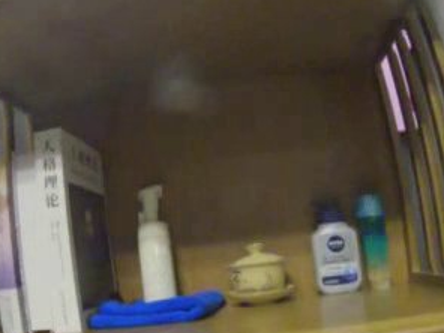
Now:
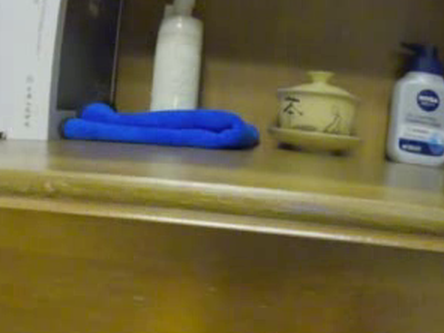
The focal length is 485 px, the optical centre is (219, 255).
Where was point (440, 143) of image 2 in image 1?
[352, 272]
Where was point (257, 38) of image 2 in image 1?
[207, 221]
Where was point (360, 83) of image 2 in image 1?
[287, 240]
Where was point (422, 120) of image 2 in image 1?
[335, 260]
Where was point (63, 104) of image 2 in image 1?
[86, 304]
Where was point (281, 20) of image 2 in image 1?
[220, 205]
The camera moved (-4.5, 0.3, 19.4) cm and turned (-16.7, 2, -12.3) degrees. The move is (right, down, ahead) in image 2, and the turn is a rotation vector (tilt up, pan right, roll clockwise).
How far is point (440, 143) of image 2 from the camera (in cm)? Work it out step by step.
Same point in image 1: (352, 272)
Lens distortion: too large to triangulate
Depth ≈ 42.2 cm
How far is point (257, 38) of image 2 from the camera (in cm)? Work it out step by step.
Same point in image 1: (207, 221)
Lens distortion: too large to triangulate
Depth ≈ 44.3 cm
